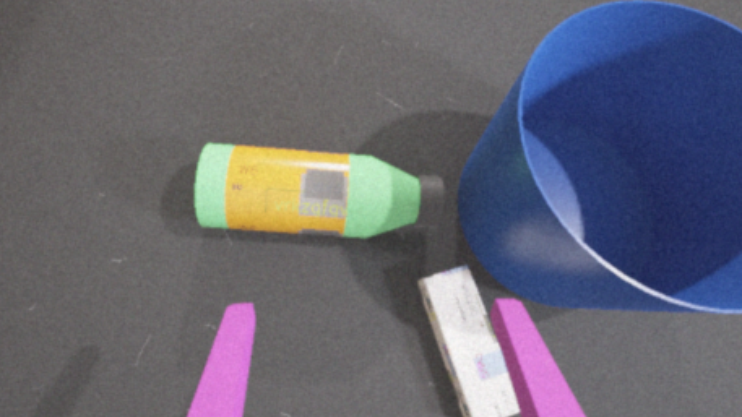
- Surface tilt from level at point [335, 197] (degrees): 22
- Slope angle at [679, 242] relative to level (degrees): 85
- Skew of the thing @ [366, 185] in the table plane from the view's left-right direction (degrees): 2
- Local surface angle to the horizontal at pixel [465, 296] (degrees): 0
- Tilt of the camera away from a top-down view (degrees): 18
